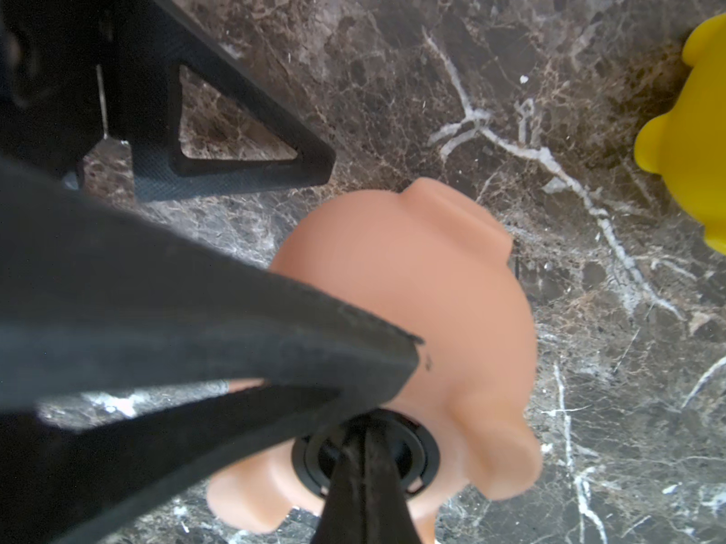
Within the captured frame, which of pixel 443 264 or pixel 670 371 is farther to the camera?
pixel 670 371

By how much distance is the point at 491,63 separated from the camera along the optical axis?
0.153 m

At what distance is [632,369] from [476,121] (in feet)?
0.609

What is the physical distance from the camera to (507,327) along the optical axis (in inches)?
3.25

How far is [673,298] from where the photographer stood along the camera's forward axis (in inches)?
7.57

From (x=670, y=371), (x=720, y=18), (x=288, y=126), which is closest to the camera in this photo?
(x=288, y=126)

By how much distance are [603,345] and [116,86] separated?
274 mm

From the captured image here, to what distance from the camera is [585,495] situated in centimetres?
22.6

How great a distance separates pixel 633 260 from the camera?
0.184 meters

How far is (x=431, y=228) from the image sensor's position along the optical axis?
8.7 cm

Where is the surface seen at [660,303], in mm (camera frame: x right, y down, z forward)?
(190, 19, 192)

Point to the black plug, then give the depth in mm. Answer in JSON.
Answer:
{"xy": [421, 457], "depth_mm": 87}

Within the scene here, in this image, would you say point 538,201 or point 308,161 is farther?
point 538,201

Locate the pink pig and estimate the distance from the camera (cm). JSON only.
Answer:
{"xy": [426, 291], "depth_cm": 7.7}

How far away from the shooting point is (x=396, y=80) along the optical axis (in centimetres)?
15.2

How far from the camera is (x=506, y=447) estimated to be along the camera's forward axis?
2.99 inches

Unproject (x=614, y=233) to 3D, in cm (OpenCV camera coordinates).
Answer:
(14.9, -2.1, 17.9)

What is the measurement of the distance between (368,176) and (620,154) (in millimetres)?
142

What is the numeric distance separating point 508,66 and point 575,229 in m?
0.092
